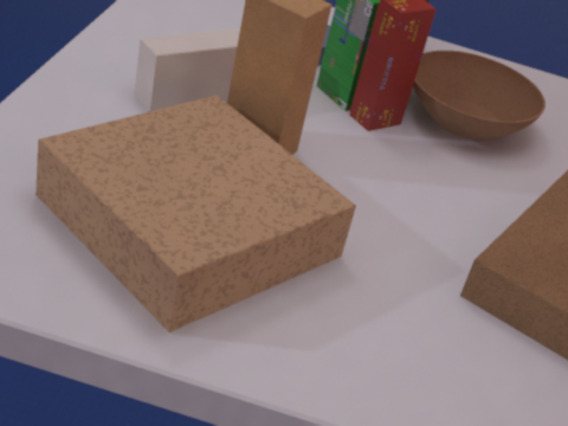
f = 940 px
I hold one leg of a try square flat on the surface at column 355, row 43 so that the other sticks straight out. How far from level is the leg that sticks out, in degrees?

0

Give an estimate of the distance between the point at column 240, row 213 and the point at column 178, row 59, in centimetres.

19.3

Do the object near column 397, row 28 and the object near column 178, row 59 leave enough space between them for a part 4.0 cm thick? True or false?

true

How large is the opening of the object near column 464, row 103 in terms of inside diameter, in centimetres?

11.9

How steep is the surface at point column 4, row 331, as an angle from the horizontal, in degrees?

90

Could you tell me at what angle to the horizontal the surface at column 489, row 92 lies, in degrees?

44

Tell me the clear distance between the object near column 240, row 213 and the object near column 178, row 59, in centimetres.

5.4

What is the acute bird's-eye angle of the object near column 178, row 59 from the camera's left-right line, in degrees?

33

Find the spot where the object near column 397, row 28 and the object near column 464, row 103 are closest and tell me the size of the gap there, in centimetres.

0.7

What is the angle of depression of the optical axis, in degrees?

36

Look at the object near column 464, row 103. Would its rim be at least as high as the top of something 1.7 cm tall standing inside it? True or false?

true

